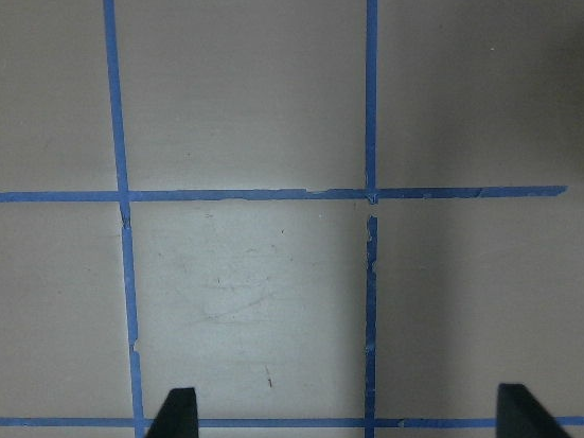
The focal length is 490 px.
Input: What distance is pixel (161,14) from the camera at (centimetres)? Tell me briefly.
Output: Pixel (161,14) appears at a camera distance of 45.0 cm.
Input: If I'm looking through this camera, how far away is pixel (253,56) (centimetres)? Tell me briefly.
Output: Seen from the camera, pixel (253,56) lies at a depth of 45.2 cm.
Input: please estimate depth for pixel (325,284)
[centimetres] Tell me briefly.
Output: Pixel (325,284) is at a depth of 48.3 cm.
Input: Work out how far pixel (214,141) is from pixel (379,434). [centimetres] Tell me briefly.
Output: The distance separating pixel (214,141) and pixel (379,434) is roughly 34.1 cm.
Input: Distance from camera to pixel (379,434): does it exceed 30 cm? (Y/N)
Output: Y
